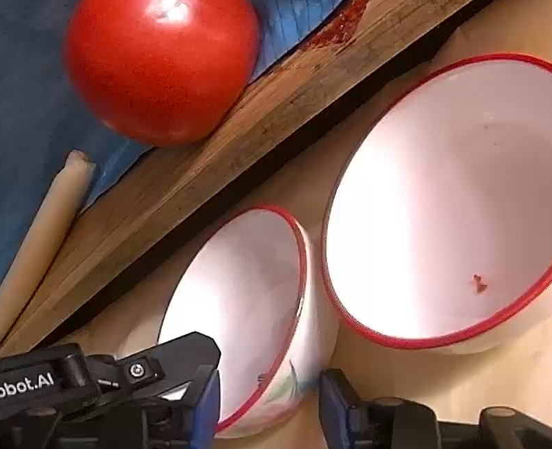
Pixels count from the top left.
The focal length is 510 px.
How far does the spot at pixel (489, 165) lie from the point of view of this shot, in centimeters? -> Depth: 14.0cm.
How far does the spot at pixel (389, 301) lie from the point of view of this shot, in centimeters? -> Depth: 13.7cm.
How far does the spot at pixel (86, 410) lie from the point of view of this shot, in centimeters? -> Depth: 14.7cm.
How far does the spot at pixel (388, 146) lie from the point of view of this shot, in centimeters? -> Depth: 15.8cm.
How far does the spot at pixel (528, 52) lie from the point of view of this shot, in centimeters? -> Depth: 14.9cm.
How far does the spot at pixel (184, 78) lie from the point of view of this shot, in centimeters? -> Depth: 15.7cm.
